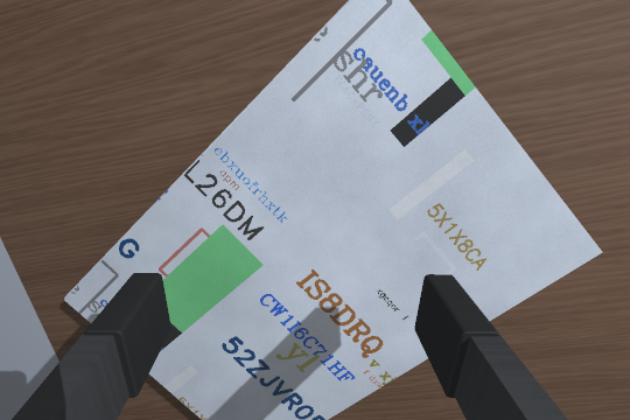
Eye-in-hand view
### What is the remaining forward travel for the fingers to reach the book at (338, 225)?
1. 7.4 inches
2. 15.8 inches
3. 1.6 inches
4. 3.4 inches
3.

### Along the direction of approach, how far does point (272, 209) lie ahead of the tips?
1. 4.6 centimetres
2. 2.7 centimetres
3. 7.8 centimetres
1.

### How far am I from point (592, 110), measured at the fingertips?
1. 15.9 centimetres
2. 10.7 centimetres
1.

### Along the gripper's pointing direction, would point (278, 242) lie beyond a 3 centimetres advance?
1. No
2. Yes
2.

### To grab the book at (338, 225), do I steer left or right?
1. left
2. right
2.

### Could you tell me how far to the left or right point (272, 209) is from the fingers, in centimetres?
1.1 centimetres to the left.

